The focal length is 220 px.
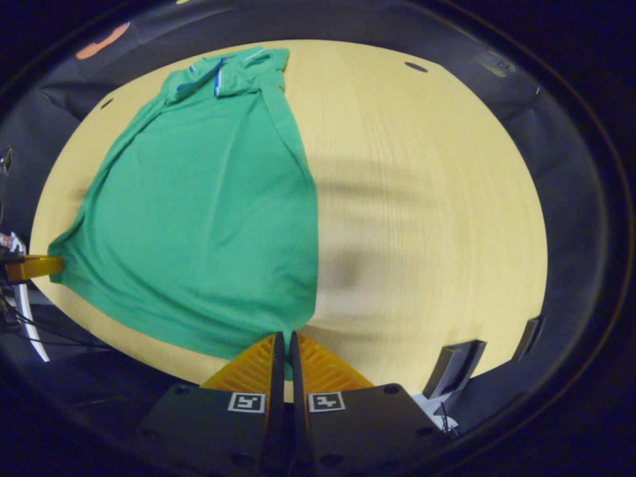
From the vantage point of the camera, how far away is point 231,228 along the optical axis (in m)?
0.167

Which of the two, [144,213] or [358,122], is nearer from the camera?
[144,213]

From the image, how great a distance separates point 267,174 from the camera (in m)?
0.179

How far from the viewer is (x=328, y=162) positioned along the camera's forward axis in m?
0.189

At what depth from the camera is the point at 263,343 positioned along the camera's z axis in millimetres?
120

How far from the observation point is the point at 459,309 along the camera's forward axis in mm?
159

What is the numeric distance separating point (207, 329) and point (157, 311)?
0.057 m

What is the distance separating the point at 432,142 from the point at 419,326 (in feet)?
0.731

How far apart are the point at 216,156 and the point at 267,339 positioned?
193 millimetres

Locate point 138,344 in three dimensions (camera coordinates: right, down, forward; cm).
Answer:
(-18.1, 12.7, 13.6)

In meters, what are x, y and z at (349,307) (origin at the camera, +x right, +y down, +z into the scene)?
(0.026, 0.061, 0.159)

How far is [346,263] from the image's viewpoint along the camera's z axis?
0.548 ft

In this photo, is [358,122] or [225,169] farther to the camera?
[358,122]

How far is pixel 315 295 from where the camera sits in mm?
159

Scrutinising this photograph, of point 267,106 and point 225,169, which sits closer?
point 225,169

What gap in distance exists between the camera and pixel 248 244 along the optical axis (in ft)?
0.538

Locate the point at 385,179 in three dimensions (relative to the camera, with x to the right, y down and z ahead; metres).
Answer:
(0.065, -0.062, 0.187)

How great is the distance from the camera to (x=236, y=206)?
171 mm

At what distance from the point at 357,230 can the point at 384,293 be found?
61 mm

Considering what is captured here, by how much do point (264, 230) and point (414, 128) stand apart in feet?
0.728
